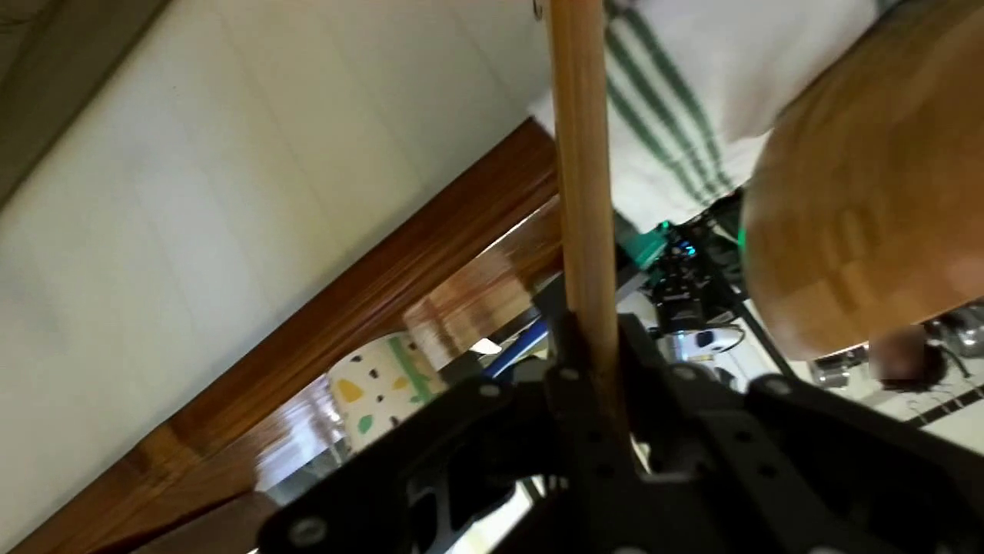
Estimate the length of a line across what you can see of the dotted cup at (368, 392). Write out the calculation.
Real size: about 6.1 cm
Edges: (339, 414), (423, 354)
Size in the image = sqrt((423 - 339)^2 + (414 - 354)^2) = 103 px
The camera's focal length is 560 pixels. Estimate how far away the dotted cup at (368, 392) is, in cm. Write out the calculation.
Depth = focal length * real size / size in the image = 560 * 6.1 / 103 = 33.2 cm
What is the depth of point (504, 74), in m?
0.39
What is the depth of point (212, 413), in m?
0.36
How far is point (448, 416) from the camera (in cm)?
11.0
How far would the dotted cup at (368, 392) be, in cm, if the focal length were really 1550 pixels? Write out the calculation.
Depth = focal length * real size / size in the image = 1550 * 6.1 / 103 = 91.8 cm
